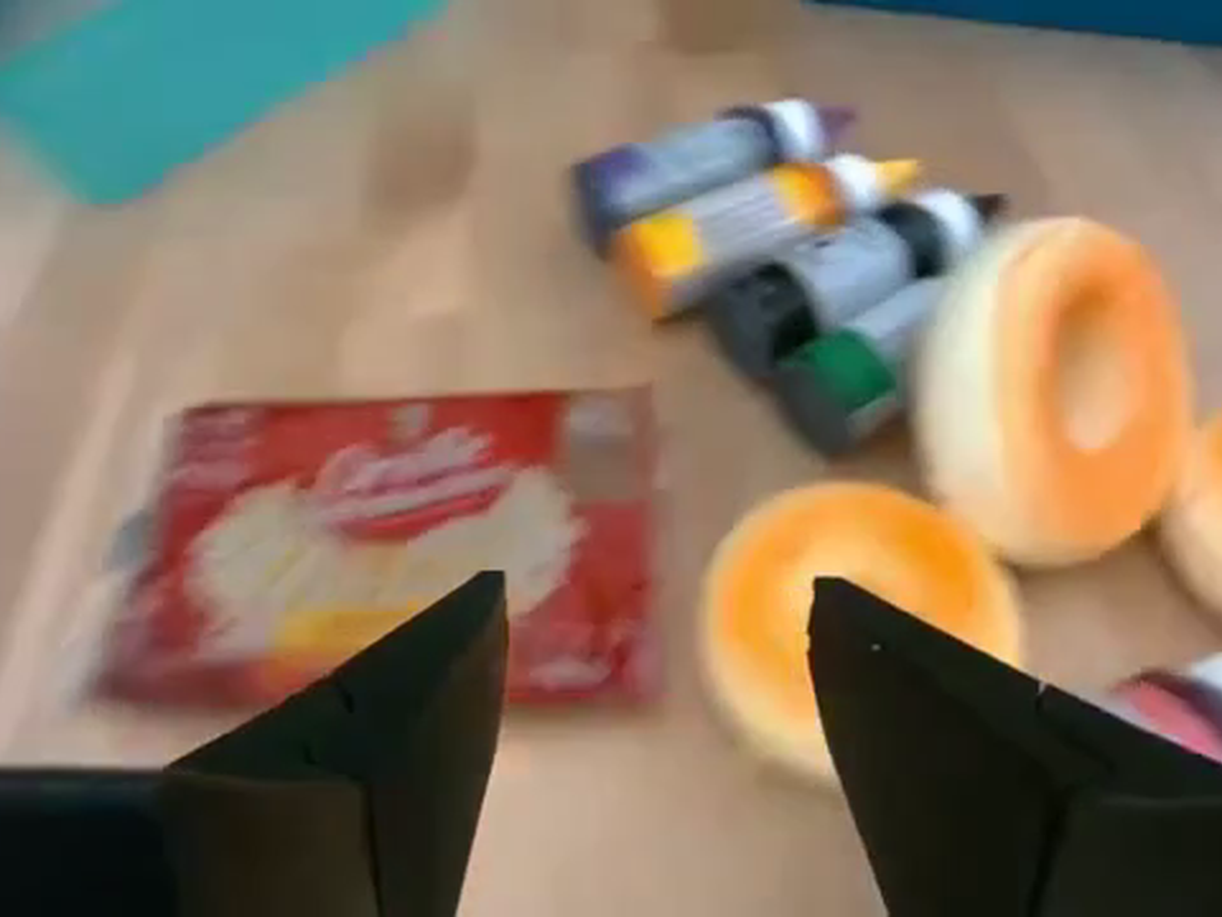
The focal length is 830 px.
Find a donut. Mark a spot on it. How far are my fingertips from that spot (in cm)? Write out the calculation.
Where the fingertips would meet: pixel (654, 611), depth: about 11.0 cm
Donut: pixel (1055, 380), depth: about 21.9 cm
Forward = object depth - fingertip depth = 21.9 - 11.0 = 10.9 cm
Right of the fingertips: about 11.7 cm
Down from the fingertips: about -4.2 cm
Distance = sqrt(forward^2 + right^2 + down^2) = sqrt(10.9^2 + 11.7^2 + (-4.2)^2) = 16.5 cm
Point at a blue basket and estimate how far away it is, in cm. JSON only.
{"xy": [120, 80], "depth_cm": 34.2}
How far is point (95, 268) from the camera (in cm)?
35.1
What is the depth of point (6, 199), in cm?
38.3
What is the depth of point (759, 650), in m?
0.212
